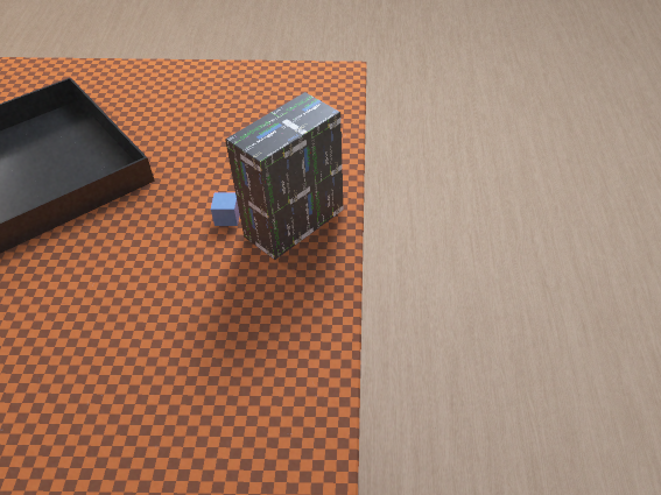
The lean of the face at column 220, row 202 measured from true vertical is 90 degrees.
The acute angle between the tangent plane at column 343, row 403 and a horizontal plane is 0 degrees.
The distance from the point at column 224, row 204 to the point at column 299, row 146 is 153 mm.
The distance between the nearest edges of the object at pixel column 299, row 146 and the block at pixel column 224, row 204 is 21 mm.
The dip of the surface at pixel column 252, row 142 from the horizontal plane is 0 degrees.
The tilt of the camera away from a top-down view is 43 degrees.
